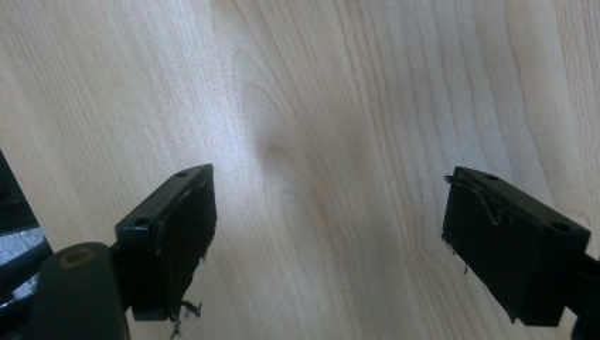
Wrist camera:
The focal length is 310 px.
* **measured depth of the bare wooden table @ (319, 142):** 5.6 in.
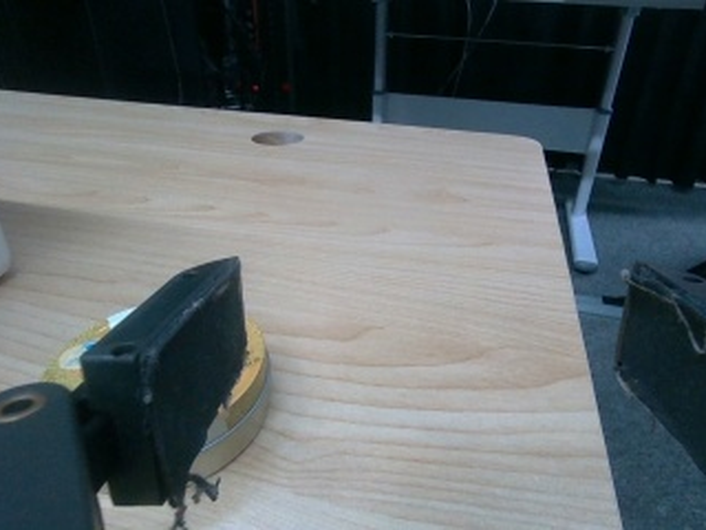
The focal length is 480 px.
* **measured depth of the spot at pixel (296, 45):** 71.4 in.
